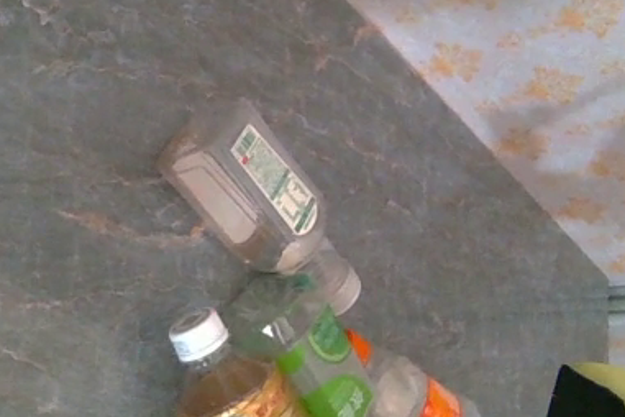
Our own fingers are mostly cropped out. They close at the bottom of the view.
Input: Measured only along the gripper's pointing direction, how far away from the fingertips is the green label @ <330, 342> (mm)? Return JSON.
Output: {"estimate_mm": 241}
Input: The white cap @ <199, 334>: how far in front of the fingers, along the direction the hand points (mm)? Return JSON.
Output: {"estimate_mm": 205}
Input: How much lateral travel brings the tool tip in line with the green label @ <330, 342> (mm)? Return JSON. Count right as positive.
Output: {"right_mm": 62}
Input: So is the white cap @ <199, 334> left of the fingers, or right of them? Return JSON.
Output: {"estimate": "left"}
